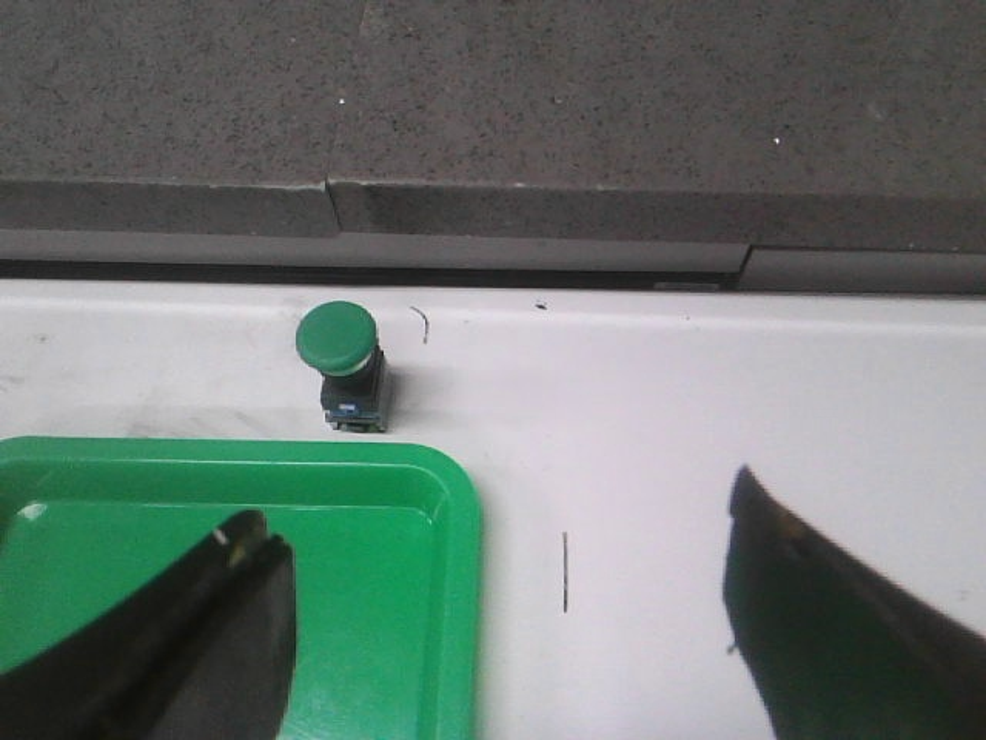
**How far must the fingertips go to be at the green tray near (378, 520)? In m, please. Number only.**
0.276

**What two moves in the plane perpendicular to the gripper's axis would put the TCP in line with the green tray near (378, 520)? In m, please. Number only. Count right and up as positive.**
-0.060, -0.142

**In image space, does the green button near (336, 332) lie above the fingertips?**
yes

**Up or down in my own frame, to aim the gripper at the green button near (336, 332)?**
down

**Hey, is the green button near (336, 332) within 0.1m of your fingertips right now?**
no

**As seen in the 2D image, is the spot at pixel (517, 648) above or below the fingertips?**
below

